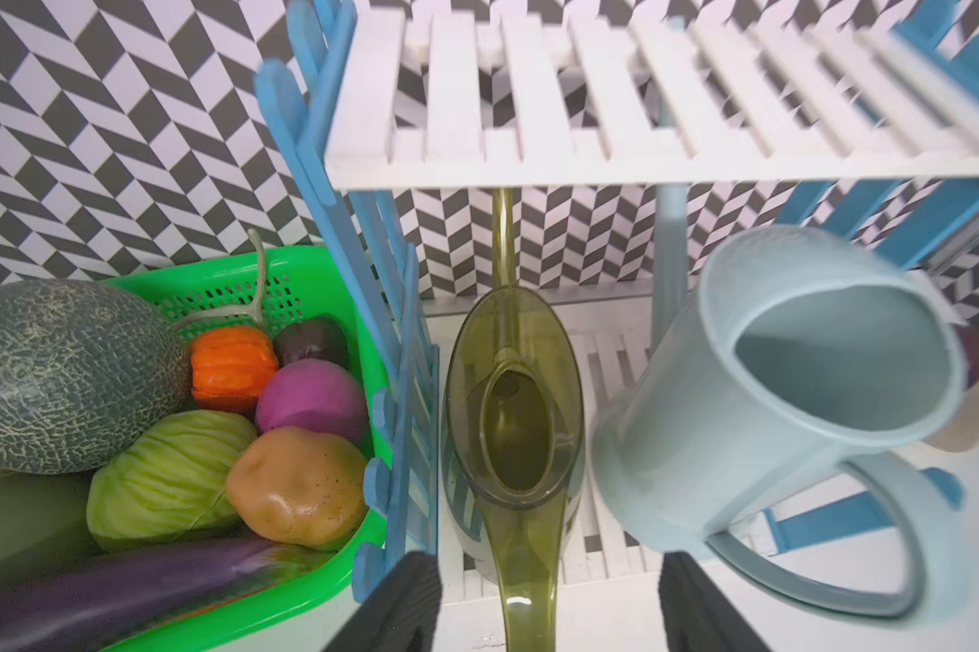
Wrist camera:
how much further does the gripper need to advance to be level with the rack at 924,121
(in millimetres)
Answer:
85mm
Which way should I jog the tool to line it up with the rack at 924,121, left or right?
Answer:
right
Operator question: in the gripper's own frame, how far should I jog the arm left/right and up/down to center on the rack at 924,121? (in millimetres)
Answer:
right by 140mm; up by 84mm
